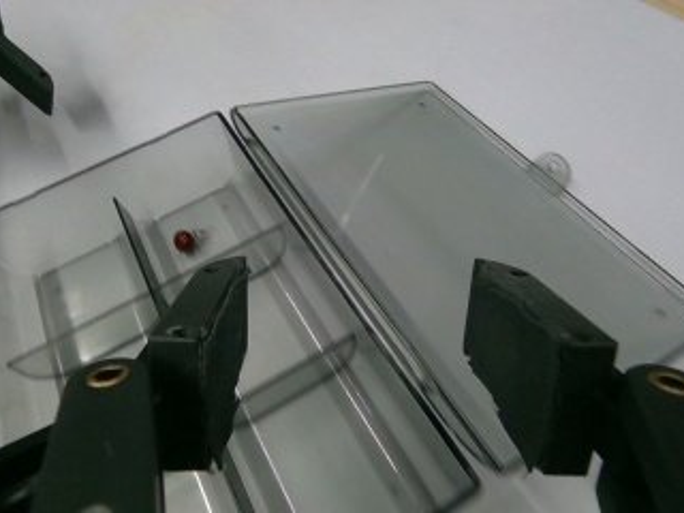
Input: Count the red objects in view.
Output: Just one
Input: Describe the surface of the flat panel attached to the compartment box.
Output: It is smooth, see-through and plain, with a pale streak of reflected light.
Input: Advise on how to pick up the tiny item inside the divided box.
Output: Pinch it gently, avoiding the dividers
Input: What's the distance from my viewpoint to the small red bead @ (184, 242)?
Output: approx. 21 cm
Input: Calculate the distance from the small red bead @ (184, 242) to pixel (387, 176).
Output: approx. 11 cm
